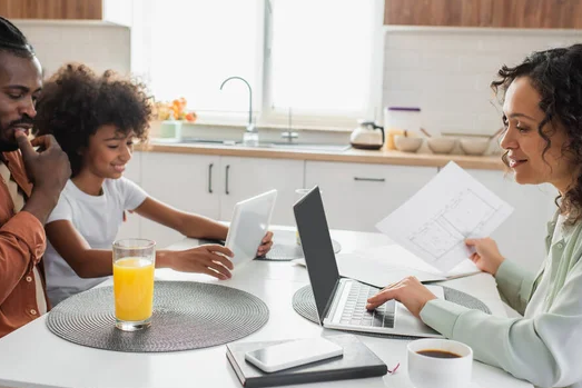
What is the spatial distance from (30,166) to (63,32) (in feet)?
9.63

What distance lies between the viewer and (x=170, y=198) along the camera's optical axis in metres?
3.55

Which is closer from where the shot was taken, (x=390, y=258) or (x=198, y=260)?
(x=198, y=260)

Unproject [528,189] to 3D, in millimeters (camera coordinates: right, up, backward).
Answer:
(1133, 21, -3185)

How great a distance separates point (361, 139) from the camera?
141 inches

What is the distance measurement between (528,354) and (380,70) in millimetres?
3011

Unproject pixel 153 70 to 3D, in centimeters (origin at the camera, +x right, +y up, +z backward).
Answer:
(-87, 78, -421)

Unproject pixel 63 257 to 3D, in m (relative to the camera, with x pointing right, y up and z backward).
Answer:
(-0.57, -0.16, -1.68)

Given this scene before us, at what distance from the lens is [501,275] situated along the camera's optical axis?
64.8 inches

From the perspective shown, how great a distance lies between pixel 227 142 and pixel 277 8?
876mm

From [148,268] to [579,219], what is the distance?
784 millimetres

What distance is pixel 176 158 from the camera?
351cm

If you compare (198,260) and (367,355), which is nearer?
(367,355)

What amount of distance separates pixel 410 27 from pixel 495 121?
74cm

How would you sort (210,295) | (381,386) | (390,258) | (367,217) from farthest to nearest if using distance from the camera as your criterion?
(367,217) → (390,258) → (210,295) → (381,386)

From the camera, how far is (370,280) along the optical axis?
1.54 m

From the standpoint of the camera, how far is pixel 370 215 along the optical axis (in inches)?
132

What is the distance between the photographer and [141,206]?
7.15 ft

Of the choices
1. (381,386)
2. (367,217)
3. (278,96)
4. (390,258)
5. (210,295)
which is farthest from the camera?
(278,96)

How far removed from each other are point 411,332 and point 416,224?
1.80 feet

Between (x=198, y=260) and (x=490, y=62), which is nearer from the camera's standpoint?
(x=198, y=260)

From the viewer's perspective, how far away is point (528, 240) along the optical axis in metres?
3.24

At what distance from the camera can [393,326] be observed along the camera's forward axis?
122 cm
